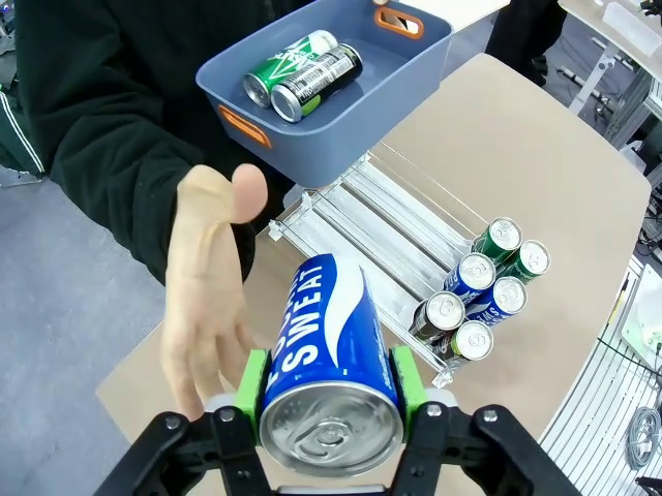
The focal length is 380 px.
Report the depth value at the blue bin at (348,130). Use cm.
Looks like 34.3 centimetres.
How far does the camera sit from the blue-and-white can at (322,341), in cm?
12.8 centimetres, roughly.
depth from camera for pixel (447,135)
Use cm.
That's 72.4 centimetres.
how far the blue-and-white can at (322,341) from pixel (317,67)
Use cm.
Around 37.0 centimetres, point to point.
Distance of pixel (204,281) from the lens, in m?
I'd say 0.265 metres.
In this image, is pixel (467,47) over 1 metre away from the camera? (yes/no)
Yes
